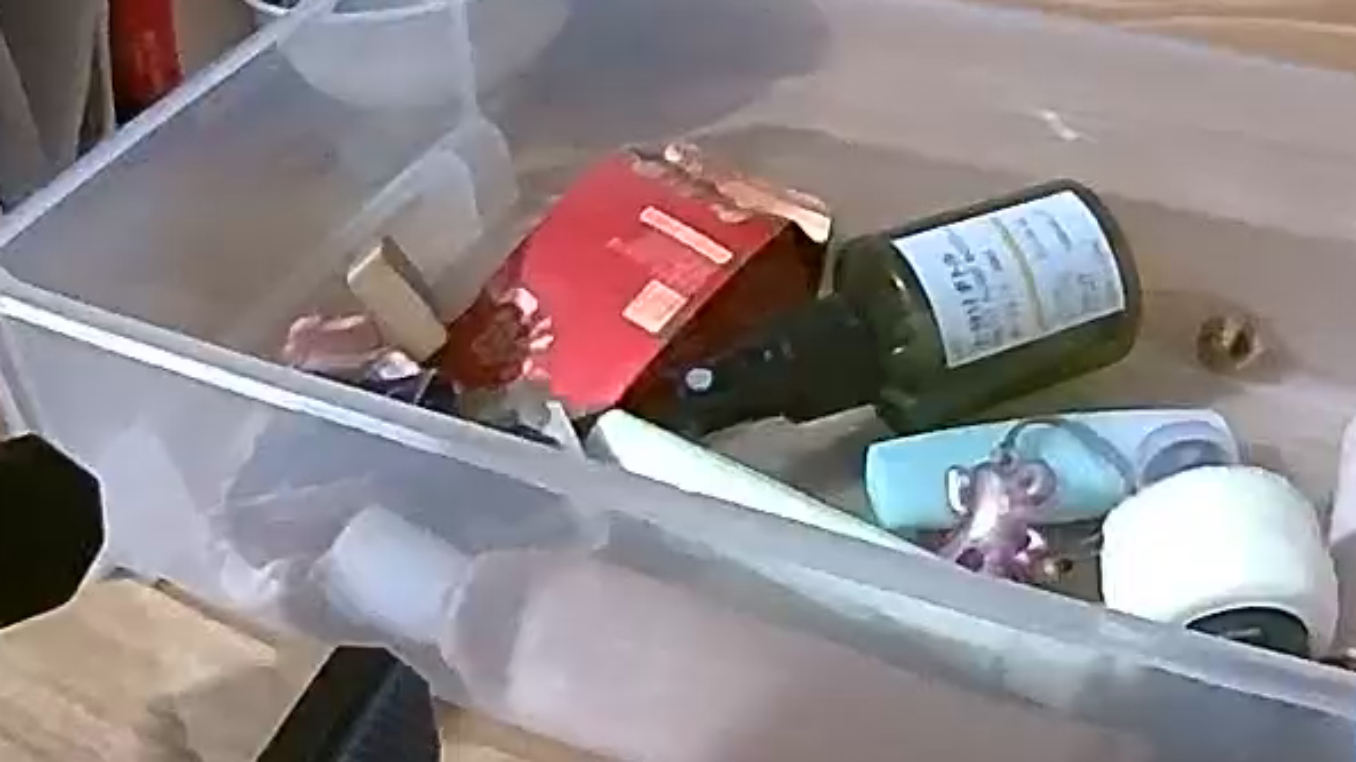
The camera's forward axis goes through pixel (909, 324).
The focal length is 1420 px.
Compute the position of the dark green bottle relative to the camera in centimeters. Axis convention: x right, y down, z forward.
[1.3, 0.0, 27.1]

